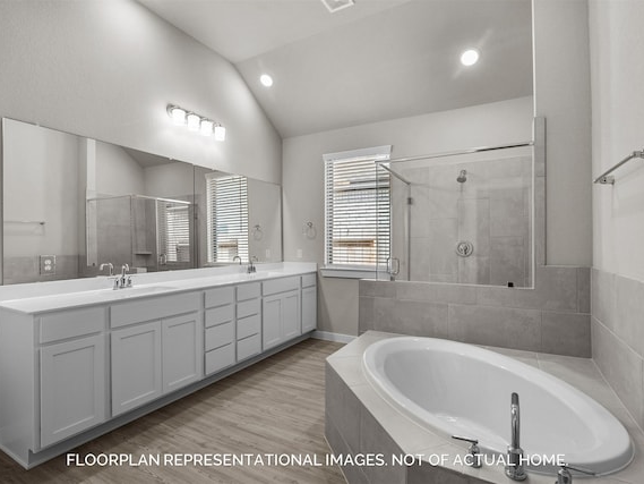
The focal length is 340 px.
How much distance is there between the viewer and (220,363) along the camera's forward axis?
2849 mm

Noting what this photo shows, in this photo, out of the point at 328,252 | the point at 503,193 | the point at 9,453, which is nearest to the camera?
the point at 9,453

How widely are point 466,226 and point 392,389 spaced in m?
1.64

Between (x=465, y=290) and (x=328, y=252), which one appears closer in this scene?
(x=465, y=290)

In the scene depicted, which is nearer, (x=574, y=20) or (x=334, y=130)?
(x=574, y=20)

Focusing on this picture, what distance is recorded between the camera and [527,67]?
2.99 m

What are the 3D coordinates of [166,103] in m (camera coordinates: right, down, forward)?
(-1.41, -1.25, 3.09)

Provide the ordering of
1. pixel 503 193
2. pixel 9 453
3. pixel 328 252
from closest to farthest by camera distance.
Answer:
pixel 9 453 → pixel 503 193 → pixel 328 252

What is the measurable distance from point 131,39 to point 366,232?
283 centimetres

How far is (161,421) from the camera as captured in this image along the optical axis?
231 cm

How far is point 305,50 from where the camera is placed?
3.49 meters

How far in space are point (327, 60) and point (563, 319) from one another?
10.1ft

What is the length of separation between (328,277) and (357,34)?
101 inches

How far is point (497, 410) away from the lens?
1.87m

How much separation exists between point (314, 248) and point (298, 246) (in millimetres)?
237

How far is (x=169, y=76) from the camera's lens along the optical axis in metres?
3.11

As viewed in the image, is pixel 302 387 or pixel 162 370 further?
pixel 302 387

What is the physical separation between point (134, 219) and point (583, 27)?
11.2 ft

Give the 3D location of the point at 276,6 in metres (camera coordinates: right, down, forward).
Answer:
(-0.39, -2.04, 2.95)

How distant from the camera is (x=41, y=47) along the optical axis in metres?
2.22

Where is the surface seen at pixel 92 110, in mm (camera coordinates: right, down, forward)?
(-1694, -967, 2509)

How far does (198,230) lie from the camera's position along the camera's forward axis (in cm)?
340

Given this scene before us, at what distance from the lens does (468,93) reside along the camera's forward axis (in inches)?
130
